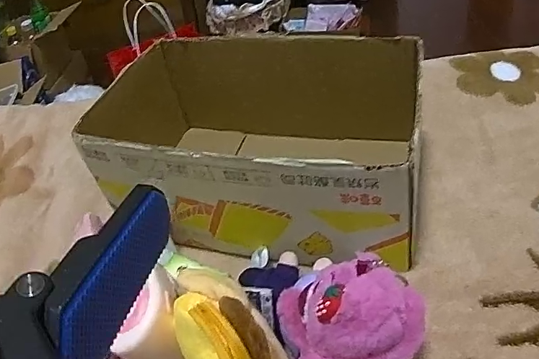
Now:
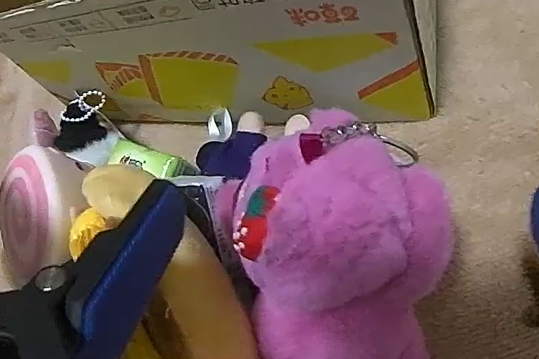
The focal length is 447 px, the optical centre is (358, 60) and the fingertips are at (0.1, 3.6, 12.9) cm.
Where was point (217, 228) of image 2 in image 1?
[275, 315]
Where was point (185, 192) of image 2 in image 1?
[247, 295]
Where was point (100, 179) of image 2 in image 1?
[199, 275]
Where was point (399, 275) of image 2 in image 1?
[397, 342]
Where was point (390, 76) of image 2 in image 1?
[389, 240]
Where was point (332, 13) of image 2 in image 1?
[366, 199]
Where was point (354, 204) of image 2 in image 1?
[381, 297]
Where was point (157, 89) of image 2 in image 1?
[218, 225]
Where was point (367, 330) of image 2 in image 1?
out of view
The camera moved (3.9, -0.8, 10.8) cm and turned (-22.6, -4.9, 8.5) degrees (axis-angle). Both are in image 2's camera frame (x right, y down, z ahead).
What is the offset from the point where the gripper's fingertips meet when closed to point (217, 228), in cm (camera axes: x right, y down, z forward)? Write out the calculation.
Match in image 1: (275, 315)
Lens distortion: large, but it has little effect on this depth
Corrected for the turn = (275, 315) rotated by (22.6, 4.9, -8.5) degrees = (344, 120)
Parallax in x = 344 - 217 = 127 px
Pixels from centre = 344 - 358 = -14 px
Depth = (focal length × move right - pixels from centre × move ahead) / parallax = (447 × 3.9 - (-14) × 10.8) / 127 = (1743.3 - (-151.2)) / 127 = 1894.5 / 127 = 14.9 cm
Right of the camera ≈ -5.2 cm
Down from the camera ≈ 6.2 cm
From the fingertips = (right, down, depth) - fingertips = (-5.2, 6.2, 14.9) - (0.1, 3.6, 12.9) = (-5.3, 2.6, 2.0) cm
Between the fingers? no
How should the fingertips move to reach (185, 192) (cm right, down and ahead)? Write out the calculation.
Match in image 1: (247, 295)
Lens distortion: large, but it has little effect on this depth
Corrected for the turn = (247, 295) rotated by (22.6, 4.9, -8.5) degrees = (317, 108)
Parallax in x = 317 - 185 = 132 px
Pixels from centre = 317 - 358 = -41 px
Depth = (focal length × move right - pixels from centre × move ahead) / parallax = (447 × 3.9 - (-41) × 10.8) / 132 = (1743.3 - (-442.8)) / 132 = 2186.1 / 132 = 16.6 cm
Right of the camera ≈ -7.0 cm
Down from the camera ≈ 5.3 cm
From the fingertips = (right, down, depth) - fingertips = (-7.0, 5.3, 16.6) - (0.1, 3.6, 12.9) = (-7.1, 1.7, 3.7) cm
Between the fingers? no
